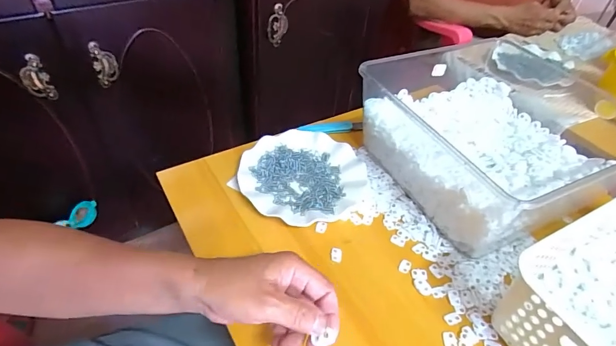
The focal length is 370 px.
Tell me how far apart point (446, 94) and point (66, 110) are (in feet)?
2.296

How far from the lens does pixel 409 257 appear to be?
47.2 cm

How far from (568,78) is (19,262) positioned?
976 millimetres

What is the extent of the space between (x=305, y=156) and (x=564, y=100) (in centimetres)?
57.6

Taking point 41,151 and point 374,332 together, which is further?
point 41,151

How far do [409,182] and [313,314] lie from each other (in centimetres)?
28.4

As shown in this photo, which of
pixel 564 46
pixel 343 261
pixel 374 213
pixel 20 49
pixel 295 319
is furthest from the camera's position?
pixel 564 46

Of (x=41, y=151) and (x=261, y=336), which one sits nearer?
(x=261, y=336)

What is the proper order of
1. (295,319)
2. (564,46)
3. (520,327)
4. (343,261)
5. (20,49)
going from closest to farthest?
(295,319)
(520,327)
(343,261)
(20,49)
(564,46)

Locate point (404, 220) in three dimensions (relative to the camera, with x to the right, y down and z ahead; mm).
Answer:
(133, 66, 510)

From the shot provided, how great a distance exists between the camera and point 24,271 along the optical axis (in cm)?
31.6

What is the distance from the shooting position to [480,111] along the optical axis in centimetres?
63.3

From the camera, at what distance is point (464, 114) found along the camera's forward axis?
2.035 feet

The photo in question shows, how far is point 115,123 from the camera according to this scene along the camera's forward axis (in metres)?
0.766

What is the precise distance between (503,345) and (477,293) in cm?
5.9

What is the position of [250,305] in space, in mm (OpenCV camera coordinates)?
(-47, 107, 296)

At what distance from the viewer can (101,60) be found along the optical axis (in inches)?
26.97

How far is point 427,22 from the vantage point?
1.058 meters

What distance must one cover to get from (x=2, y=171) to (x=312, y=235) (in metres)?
0.622

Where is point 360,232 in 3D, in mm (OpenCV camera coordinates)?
(71, 81, 497)

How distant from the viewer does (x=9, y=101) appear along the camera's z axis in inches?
25.08

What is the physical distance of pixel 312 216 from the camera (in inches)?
19.12

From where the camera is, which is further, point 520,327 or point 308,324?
point 520,327
